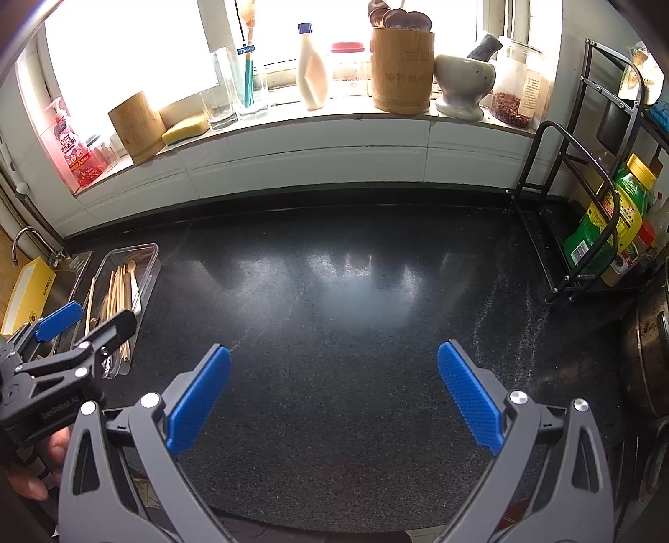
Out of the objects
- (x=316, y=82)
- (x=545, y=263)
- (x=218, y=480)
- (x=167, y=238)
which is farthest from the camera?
(x=167, y=238)

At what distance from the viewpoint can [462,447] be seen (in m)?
0.231

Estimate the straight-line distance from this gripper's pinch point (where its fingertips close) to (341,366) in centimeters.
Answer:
19.8

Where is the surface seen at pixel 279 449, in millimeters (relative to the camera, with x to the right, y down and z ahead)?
(-68, 213, 254)

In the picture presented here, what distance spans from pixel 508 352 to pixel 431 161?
332 mm

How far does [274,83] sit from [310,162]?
18.9 cm

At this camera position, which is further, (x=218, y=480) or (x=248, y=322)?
(x=248, y=322)

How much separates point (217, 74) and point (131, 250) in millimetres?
392

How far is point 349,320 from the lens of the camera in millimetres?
345

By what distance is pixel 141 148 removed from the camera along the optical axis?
1.142 feet

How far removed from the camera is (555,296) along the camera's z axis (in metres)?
0.291

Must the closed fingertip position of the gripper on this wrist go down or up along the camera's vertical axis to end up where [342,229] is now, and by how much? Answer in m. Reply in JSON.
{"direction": "up", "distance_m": 0.114}

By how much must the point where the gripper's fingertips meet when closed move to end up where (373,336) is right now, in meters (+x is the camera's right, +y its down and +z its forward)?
(0.048, 0.046, 0.199)

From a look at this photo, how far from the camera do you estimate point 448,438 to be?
242 millimetres

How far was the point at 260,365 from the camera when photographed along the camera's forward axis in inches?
12.50

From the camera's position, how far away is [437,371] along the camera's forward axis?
0.292 m

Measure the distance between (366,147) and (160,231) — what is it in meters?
0.493

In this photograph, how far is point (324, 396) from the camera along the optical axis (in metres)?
0.291

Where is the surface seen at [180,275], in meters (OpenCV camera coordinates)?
(-0.293, 0.001, 0.420)

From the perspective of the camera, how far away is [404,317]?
339mm

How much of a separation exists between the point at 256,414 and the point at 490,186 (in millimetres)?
551

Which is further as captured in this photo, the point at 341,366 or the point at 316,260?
the point at 316,260

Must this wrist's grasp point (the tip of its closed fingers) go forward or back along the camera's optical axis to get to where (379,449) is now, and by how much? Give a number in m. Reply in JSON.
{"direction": "forward", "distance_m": 0.117}

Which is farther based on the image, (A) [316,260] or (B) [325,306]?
(A) [316,260]

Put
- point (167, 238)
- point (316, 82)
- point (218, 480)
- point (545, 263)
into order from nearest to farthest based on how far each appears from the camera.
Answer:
point (218, 480), point (316, 82), point (545, 263), point (167, 238)

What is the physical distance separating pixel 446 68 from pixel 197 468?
0.661m

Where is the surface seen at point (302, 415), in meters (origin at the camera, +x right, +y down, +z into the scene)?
(-0.041, 0.172, 0.278)
